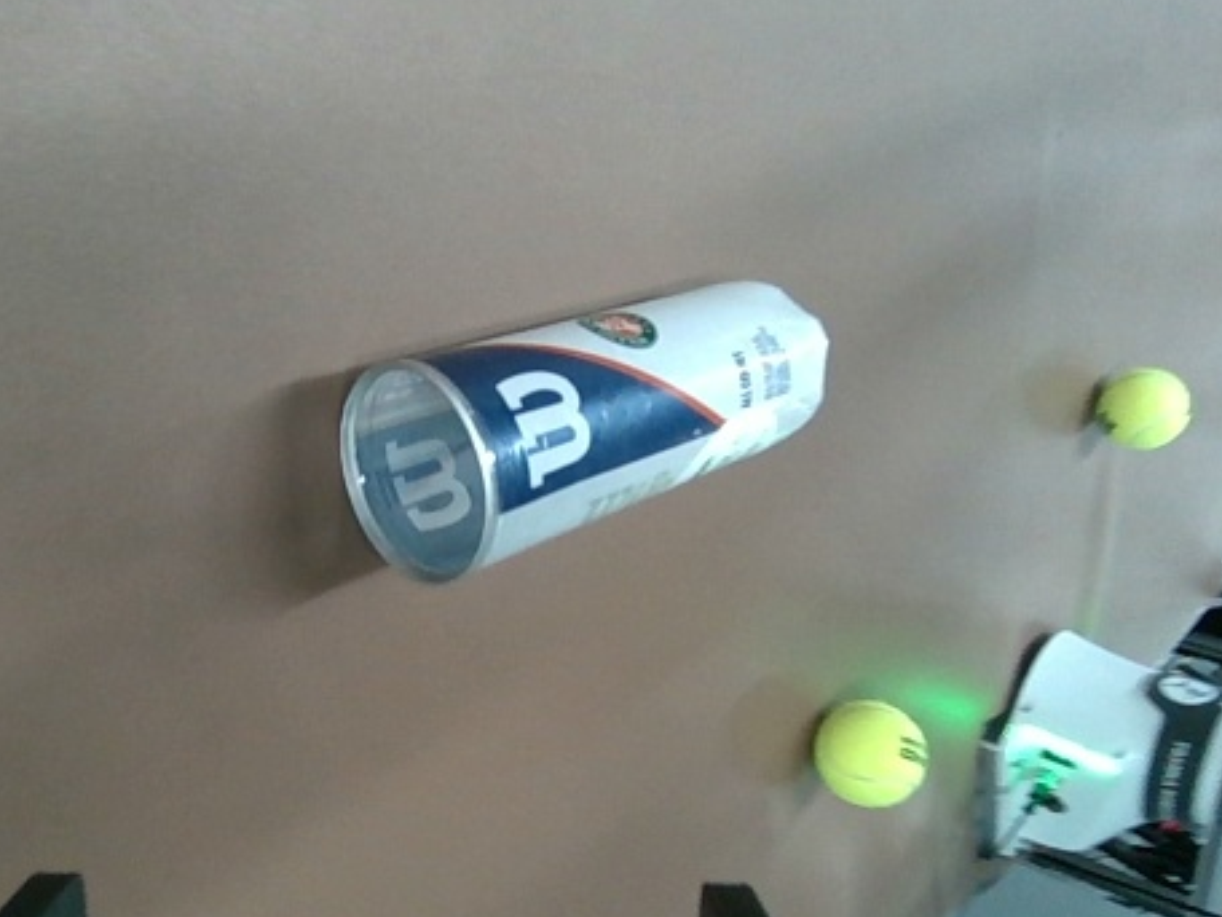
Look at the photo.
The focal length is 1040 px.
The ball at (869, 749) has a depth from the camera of 0.638 m.
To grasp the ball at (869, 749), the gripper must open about 0.065 m.
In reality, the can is 0.068 m wide.
